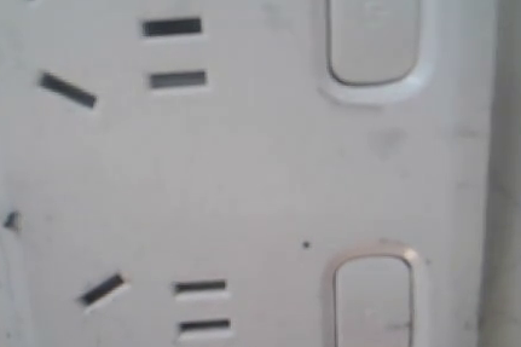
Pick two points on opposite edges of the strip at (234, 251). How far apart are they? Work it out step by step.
Physical size ≈ 5.6 cm
Edges: (4, 251), (482, 251)
Apparent size = 482 − 4 = 478 px
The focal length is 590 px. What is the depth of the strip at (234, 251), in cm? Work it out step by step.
Depth = focal length × physical size ÷ apparent size = 590 × 5.6 ÷ 478 = 6.9 cm
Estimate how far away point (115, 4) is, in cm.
6.2
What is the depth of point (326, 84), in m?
0.065
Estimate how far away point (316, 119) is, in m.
0.066
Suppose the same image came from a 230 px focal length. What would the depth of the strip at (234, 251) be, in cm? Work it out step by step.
Depth = focal length × physical size ÷ apparent size = 230 × 5.6 ÷ 478 = 2.7 cm
